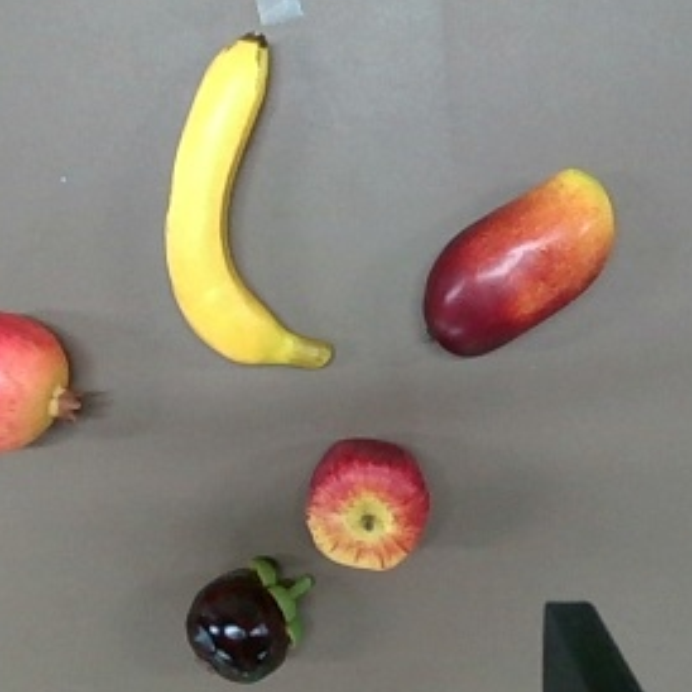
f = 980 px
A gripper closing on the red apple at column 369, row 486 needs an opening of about 6 cm.
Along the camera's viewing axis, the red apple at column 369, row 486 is 52 cm out.
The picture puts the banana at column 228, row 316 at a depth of 54 cm.
